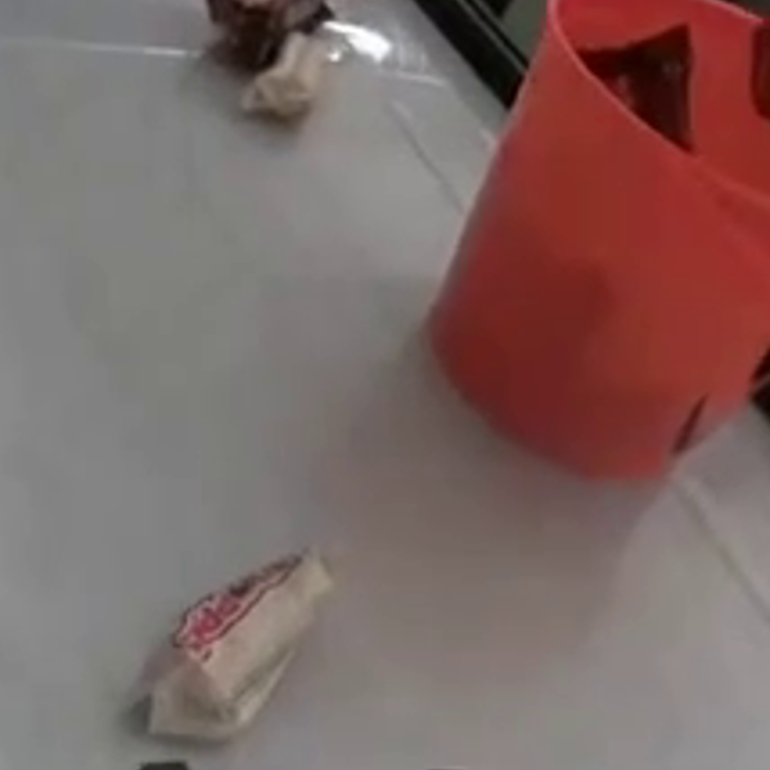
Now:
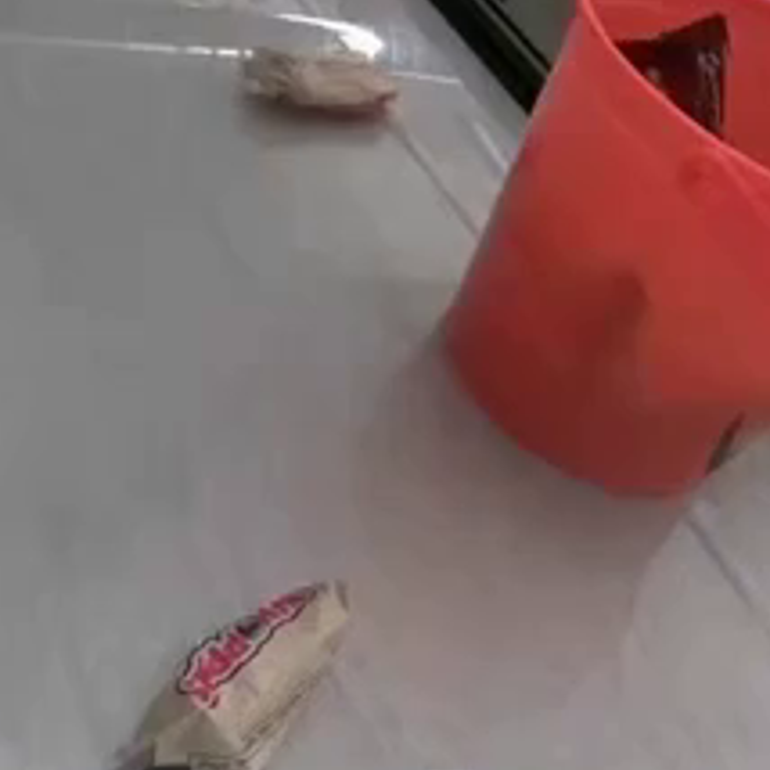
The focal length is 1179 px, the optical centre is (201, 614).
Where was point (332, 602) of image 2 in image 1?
[317, 569]
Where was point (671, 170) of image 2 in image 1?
[629, 172]
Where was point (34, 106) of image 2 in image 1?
[43, 112]
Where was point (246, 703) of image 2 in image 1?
[237, 657]
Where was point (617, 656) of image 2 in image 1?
[584, 623]
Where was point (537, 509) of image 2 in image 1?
[513, 488]
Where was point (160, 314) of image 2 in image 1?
[160, 307]
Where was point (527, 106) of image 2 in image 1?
[507, 108]
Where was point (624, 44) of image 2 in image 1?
[590, 54]
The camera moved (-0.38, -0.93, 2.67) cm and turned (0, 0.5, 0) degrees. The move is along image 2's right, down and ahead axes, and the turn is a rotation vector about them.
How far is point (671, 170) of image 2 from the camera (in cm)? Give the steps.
Same point in image 1: (629, 172)
Lens distortion: small
With the camera's turn undone = (629, 172) rotated by (0, -0.5, 0) degrees = (617, 173)
Parallax in x = 617 - 671 = -54 px
Pixels from centre = 617 - 201 = 416 px
Depth = (focal length * move right - pixels from centre * move ahead) / parallax = (1179 * (-0.38) - 416 * 2.67) / (-54) = (-448.02 - 1110.72) / (-54) = -1558.74 / (-54) = 28.9 cm
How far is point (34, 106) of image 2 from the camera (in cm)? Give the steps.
Same point in image 1: (43, 112)
Lens distortion: small
With the camera's turn undone = (43, 112) rotated by (0, -0.5, 0) degrees = (33, 111)
Parallax in y = 111 - 106 = 5 px, too small to triangulate
Depth by eye ≈ 41.5 cm
